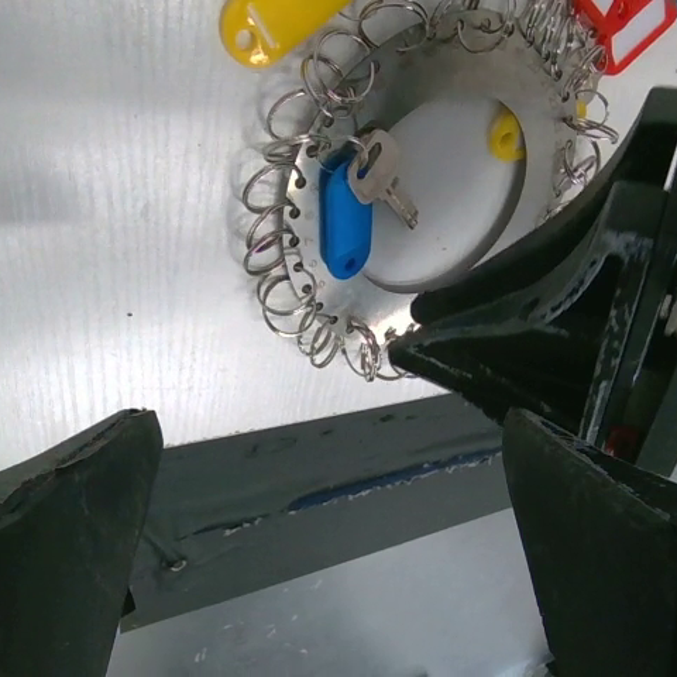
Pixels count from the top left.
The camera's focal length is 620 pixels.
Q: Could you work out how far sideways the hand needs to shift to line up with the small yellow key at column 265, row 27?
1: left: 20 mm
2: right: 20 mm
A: 1
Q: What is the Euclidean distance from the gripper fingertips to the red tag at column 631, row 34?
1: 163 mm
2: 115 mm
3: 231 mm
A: 3
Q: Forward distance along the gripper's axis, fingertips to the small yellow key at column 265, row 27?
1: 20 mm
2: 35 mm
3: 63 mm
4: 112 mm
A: 4
